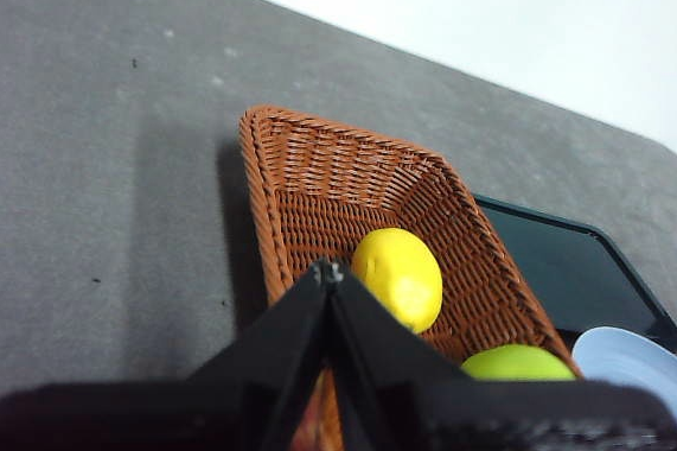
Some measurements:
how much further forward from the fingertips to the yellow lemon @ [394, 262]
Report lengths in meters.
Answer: 0.180 meters forward.
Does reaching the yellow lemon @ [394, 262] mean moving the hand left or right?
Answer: Pretty sure it's right.
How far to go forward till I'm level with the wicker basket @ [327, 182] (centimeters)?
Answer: 29.9 centimeters more.
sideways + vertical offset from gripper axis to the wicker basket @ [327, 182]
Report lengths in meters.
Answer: Move 0.001 meters left and 0.092 meters down.
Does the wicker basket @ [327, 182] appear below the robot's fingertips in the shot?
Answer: No.
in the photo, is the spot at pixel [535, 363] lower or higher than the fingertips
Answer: In the photo, the spot at pixel [535, 363] appears lower than the fingertips.
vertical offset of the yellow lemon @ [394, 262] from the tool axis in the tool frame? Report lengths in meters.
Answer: The gripper should go 0.097 meters down.
